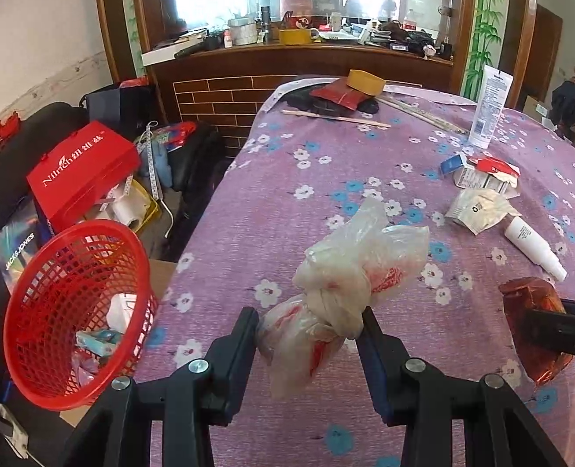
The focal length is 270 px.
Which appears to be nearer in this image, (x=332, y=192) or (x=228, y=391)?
(x=228, y=391)

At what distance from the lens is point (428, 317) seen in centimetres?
19.5

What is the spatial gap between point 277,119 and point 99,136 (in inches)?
27.06

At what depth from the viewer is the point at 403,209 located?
28.6cm

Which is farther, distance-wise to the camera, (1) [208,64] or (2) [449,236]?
(1) [208,64]

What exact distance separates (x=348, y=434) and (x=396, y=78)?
0.949 metres

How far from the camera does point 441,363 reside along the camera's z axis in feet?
0.546

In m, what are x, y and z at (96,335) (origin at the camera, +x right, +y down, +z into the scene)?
(-0.252, 0.128, 0.270)

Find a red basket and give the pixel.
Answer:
[76, 303]

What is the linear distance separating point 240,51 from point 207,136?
34.8 cm

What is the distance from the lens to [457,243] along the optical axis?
24.5 centimetres

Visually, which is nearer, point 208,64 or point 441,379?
point 441,379

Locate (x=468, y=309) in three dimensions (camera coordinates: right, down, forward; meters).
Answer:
(0.159, 0.067, 0.194)

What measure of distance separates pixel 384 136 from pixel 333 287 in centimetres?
38.8

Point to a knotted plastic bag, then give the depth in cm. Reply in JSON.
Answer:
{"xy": [344, 285], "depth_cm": 9.8}

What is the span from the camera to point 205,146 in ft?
3.147

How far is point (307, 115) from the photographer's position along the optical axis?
0.456 meters

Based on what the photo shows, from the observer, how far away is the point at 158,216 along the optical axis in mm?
707

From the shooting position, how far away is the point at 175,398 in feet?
0.203
